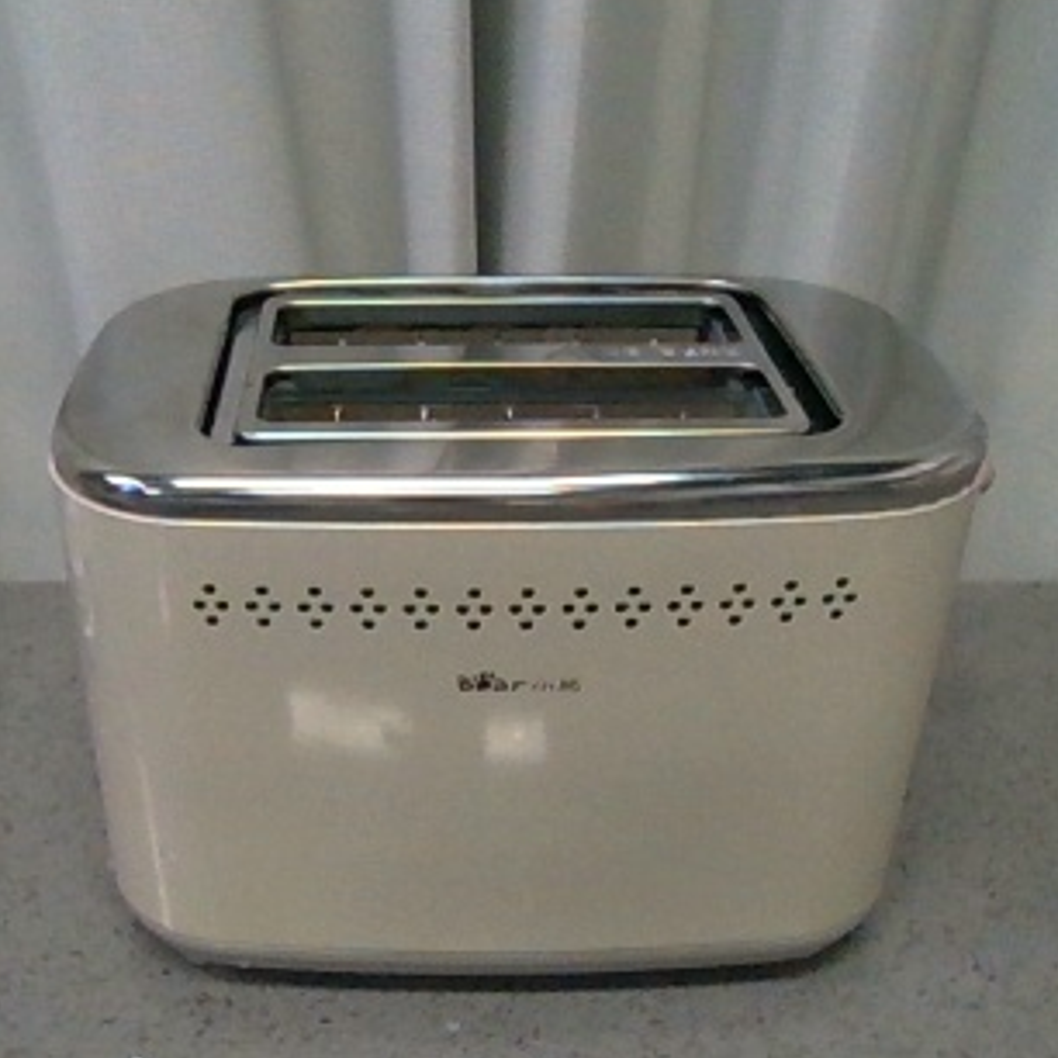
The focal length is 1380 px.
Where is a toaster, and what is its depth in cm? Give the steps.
Pixel: (520, 637)
Endpoints: (77, 625), (945, 625)
Size in pixels = 945 − 77 = 868 px
Actual size ≈ 23.5 cm
Distance from the camera = focal length × actual size ÷ size in pixels = 1380 × 23.5 ÷ 868 = 37.4 cm
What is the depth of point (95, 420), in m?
0.368
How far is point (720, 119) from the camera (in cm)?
59.1
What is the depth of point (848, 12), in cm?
52.3
